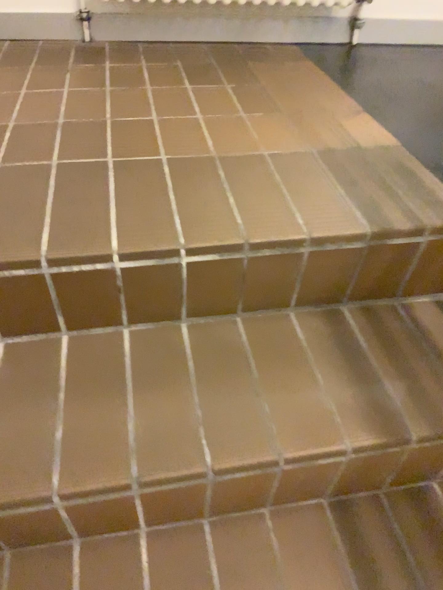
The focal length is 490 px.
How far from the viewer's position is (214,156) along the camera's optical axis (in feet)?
3.27

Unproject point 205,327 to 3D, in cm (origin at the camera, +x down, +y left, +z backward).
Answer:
(7, 3, -90)

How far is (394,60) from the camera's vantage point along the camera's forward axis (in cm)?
155

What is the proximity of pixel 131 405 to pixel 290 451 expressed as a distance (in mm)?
252

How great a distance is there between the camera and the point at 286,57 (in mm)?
1529

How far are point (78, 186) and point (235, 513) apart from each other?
63 cm

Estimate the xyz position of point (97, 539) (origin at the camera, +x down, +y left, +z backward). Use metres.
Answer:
(0.40, 0.20, -0.79)

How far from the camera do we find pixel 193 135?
3.54 feet

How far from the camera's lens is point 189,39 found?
1.63 m

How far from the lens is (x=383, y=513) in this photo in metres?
0.84

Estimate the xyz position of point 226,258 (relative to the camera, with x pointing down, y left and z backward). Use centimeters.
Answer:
(-5, -1, -80)

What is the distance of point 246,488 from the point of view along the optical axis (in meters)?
0.77

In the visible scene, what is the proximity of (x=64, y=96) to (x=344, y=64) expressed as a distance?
2.73 ft

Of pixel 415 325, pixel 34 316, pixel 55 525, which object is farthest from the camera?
pixel 415 325

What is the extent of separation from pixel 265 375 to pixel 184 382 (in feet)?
0.44

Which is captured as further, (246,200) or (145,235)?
(246,200)

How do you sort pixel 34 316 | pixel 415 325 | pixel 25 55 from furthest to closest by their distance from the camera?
1. pixel 25 55
2. pixel 415 325
3. pixel 34 316

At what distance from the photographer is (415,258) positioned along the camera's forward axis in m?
0.88

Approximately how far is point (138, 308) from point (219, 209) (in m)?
0.22

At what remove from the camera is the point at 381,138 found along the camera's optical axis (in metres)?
1.09

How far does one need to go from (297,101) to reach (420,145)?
330 millimetres

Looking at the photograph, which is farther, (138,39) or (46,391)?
(138,39)

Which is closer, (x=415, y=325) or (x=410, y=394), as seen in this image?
(x=410, y=394)
